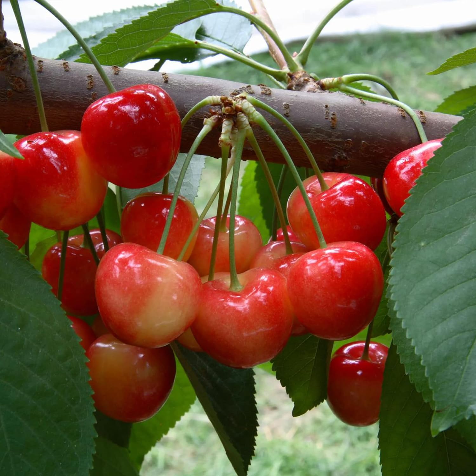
Query: Looking at this photo, what's the depth of the red and yellow cherry located at [145, 295]?
Result: 210mm.
Query: How far back from the lens is the cherry stem located at [290, 163]?
Result: 229mm.
Query: At what distance from the camera does the point at [274, 294] appear?
Result: 220mm.
Query: How far off is the point at [428, 151] from whoever took this picture?
Result: 230mm.
Query: Can you estimate how far the red and yellow cherry located at [145, 295] is from the cherry stem located at [290, 163]?
Result: 49mm.
Query: How far from the point at [274, 294] is the point at [428, 151]?
Result: 52mm.
Query: Depth estimate for the point at [144, 179], please.
Result: 224mm.
Query: I'd like to know the distance between the point at [169, 298] and the point at [144, 179].
Result: 31mm.
